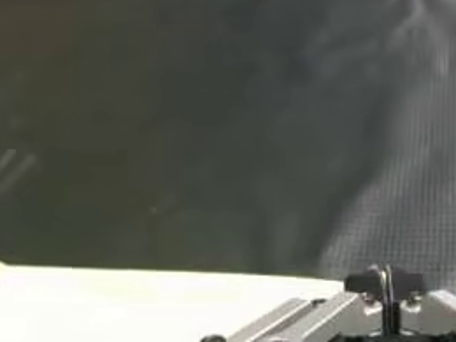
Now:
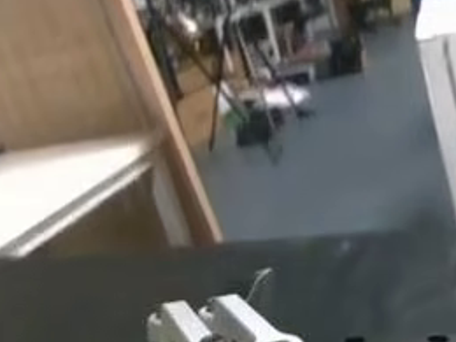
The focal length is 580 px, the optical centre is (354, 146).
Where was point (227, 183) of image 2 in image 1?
out of view
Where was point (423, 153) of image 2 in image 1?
out of view
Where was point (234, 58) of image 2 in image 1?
out of view
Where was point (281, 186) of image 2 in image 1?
out of view
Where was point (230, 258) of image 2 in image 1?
out of view
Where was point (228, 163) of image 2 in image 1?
out of view
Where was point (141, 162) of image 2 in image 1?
out of view
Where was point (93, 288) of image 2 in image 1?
out of view
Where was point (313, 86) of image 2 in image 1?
out of view
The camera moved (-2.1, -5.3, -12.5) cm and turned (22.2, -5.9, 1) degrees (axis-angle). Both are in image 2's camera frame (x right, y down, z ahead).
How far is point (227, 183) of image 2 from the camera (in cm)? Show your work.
Match in image 1: out of view, so can't triangulate
Depth: about 331.7 cm
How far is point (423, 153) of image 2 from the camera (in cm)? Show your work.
Match in image 1: out of view, so can't triangulate
Depth: about 303.5 cm
